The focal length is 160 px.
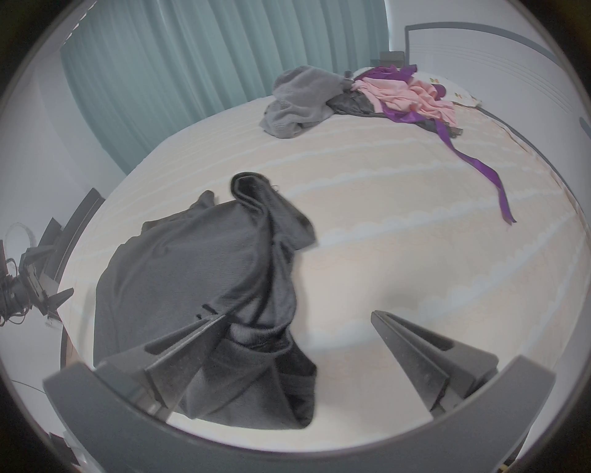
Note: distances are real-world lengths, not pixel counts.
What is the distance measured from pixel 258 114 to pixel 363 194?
21.82 inches

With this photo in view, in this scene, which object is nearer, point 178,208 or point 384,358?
point 384,358

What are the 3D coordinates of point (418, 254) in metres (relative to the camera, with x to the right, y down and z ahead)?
(0.100, 0.014, 0.109)

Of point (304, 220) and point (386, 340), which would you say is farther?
point (304, 220)

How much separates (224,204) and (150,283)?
0.117 metres

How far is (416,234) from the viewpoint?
4.69 inches

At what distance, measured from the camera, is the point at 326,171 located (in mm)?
191

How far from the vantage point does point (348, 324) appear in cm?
9.5

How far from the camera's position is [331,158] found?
0.207 m

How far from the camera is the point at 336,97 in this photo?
0.308m

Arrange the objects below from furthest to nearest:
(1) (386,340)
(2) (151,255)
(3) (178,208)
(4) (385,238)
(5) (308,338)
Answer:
(3) (178,208) > (2) (151,255) > (4) (385,238) > (5) (308,338) > (1) (386,340)

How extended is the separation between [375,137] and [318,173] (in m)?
0.143

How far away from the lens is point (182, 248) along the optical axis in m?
0.140

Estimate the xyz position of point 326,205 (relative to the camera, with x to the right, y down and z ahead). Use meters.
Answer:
(0.031, -0.032, 0.159)

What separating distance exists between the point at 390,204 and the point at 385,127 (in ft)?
0.735

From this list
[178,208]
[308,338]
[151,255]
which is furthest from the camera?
[178,208]

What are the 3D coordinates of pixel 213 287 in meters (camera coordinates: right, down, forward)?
(-0.064, 0.040, 0.113)

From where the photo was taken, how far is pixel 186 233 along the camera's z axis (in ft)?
0.501

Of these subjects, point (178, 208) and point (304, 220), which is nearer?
point (304, 220)

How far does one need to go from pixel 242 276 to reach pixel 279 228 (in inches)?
1.98

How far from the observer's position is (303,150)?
23.6 cm

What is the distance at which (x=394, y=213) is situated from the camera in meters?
0.136

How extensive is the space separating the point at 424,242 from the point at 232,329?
0.162 metres
